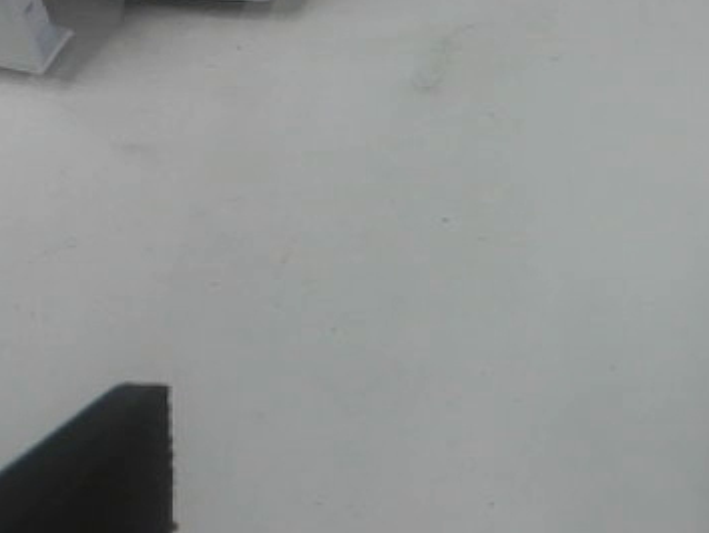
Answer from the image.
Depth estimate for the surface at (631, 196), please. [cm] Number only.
44.4

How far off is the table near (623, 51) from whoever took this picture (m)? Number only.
0.499

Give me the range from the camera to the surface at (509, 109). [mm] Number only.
481

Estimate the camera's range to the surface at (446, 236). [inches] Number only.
17.3

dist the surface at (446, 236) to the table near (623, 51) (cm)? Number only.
15.0

